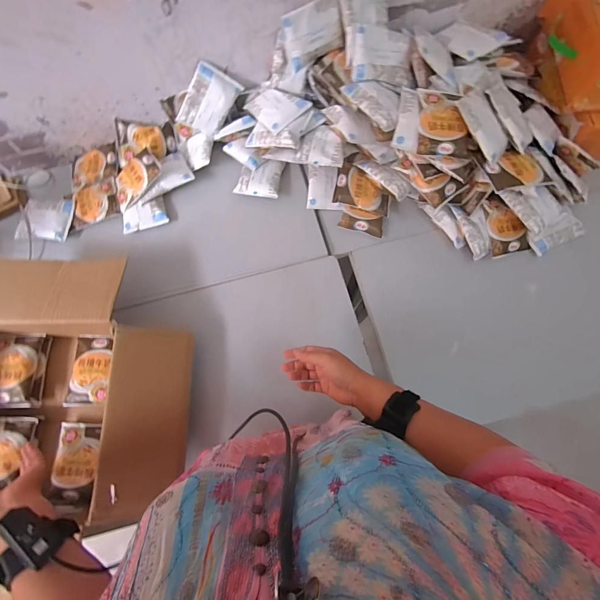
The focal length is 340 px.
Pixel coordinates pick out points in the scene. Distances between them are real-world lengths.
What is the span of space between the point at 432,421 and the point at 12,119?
0.926 meters

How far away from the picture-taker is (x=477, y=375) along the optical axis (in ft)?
2.213

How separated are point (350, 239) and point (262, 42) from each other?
0.425 metres

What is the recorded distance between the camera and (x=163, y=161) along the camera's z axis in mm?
755

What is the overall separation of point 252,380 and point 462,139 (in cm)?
58.8

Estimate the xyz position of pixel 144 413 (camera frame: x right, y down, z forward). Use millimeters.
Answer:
(-261, 189, 562)

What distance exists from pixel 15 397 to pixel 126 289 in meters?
0.270

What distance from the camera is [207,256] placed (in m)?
0.724

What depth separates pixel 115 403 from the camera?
542 millimetres

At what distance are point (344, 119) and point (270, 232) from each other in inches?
10.64

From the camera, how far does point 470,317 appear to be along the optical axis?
702 millimetres

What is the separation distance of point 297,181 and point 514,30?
0.629 m

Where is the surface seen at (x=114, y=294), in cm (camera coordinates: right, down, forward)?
(-33.6, -0.9, 60.7)

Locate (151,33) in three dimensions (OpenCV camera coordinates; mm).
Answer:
(-262, -469, 596)

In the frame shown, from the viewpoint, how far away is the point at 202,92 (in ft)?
2.311

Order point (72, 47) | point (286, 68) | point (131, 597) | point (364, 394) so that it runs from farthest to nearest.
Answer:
1. point (286, 68)
2. point (72, 47)
3. point (364, 394)
4. point (131, 597)

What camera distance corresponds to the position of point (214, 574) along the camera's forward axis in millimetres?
227

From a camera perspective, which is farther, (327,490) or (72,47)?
(72,47)

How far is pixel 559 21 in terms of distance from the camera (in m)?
0.715

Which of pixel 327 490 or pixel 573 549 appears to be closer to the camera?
pixel 573 549

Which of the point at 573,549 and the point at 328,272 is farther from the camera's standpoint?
the point at 328,272

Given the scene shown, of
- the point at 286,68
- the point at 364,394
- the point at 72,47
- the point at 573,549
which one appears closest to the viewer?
the point at 573,549

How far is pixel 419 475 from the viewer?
0.261 metres
